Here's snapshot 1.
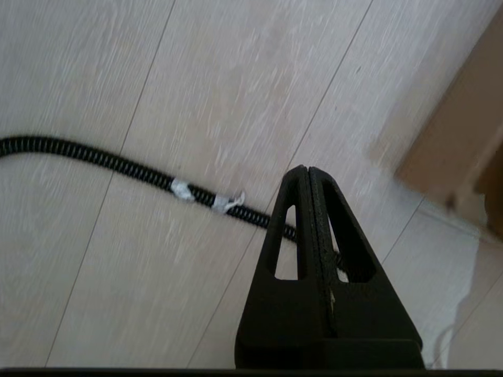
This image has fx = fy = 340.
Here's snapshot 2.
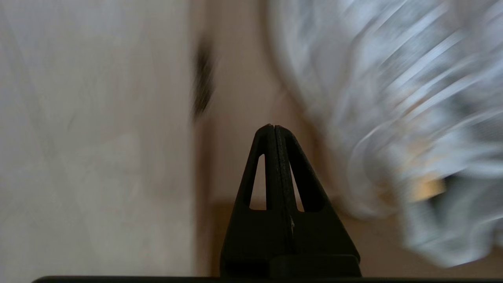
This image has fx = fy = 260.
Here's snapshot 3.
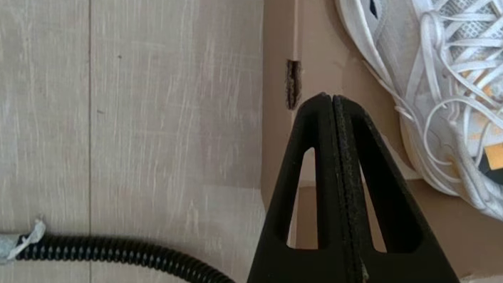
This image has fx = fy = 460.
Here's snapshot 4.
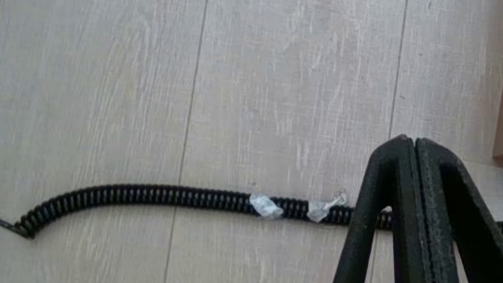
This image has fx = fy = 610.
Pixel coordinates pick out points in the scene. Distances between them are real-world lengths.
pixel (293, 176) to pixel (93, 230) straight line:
0.210 m
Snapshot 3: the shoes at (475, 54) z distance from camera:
0.272 m
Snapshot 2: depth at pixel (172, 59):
0.218 m
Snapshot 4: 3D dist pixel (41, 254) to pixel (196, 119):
0.206 m
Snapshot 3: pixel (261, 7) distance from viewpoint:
0.372 m
